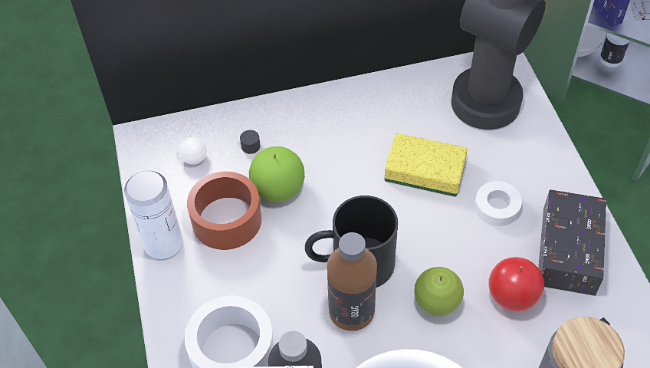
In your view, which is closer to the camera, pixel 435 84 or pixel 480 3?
pixel 480 3

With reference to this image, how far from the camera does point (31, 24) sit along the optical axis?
2737mm

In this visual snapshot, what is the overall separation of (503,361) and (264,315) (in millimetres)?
298

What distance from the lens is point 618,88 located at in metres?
2.510

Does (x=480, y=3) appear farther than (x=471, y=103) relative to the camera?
No

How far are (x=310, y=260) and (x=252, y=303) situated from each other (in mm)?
123

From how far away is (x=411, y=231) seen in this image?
3.884 feet

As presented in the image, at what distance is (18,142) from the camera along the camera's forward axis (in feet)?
8.055

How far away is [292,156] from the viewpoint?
46.56 inches

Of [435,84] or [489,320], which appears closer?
[489,320]

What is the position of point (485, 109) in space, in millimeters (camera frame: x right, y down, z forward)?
(232, -108, 1264)

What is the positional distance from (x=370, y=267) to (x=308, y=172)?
0.895 ft

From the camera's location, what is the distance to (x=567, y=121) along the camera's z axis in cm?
245.5

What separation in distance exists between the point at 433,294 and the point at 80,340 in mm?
1268

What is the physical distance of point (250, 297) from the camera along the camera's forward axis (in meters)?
1.130

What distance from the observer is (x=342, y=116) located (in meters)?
1.307

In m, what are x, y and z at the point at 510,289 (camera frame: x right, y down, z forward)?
(0.226, 0.129, 1.067)

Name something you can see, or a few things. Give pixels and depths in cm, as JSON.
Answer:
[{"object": "cap", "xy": [250, 142], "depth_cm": 125.5}]
